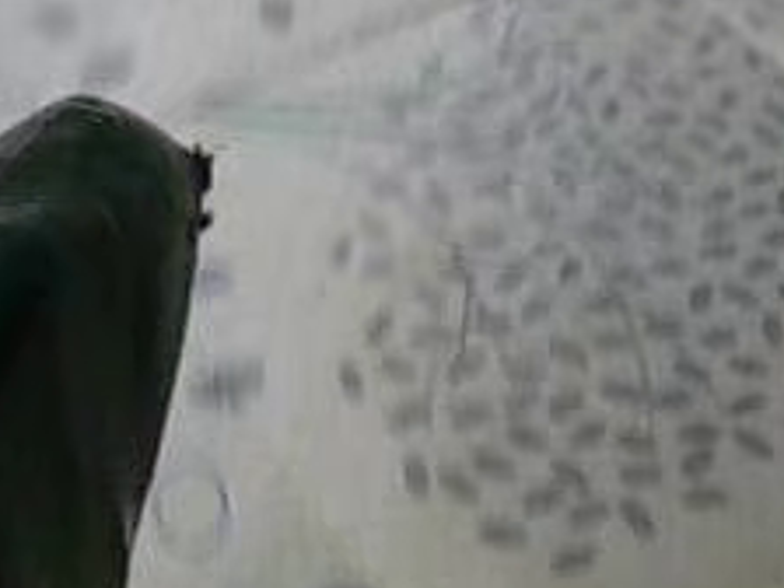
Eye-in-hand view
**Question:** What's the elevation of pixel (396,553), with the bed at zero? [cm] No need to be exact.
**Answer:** About 0 cm.

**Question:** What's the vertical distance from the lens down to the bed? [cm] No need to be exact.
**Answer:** About 14 cm.

